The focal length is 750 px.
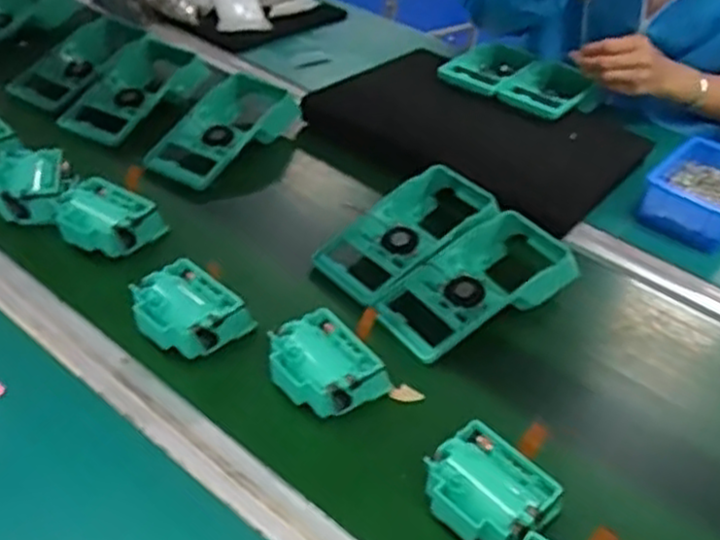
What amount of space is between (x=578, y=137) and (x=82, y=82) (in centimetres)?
62.1

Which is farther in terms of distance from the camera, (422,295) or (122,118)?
(122,118)

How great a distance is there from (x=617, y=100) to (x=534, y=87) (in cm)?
18.7

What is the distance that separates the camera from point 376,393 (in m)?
0.571

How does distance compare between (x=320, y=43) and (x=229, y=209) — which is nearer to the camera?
(x=229, y=209)

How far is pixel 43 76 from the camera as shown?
96.2cm

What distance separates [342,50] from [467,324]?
652mm

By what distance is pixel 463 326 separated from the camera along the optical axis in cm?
62.9

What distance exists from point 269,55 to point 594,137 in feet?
1.666

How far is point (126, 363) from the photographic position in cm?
58.1

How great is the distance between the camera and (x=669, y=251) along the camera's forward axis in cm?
81.9

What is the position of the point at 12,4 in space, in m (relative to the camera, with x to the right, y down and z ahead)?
(-0.518, -0.396, 1.120)

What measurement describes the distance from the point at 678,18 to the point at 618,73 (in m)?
0.173

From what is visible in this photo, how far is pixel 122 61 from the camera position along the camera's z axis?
0.972 meters

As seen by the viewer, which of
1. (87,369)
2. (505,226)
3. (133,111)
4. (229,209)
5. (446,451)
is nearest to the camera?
(446,451)

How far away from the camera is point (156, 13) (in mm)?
1205

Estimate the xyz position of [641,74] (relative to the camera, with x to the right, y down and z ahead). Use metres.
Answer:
(0.343, -0.238, 0.915)

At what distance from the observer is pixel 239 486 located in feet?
1.661

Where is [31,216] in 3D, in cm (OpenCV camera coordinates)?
(-31.2, -5.1, 71.5)

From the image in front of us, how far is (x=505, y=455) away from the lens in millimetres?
508

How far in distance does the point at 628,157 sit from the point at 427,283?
0.409m

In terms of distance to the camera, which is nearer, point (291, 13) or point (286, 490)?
point (286, 490)

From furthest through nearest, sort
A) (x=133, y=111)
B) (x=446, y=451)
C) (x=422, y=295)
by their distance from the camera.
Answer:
1. (x=133, y=111)
2. (x=422, y=295)
3. (x=446, y=451)
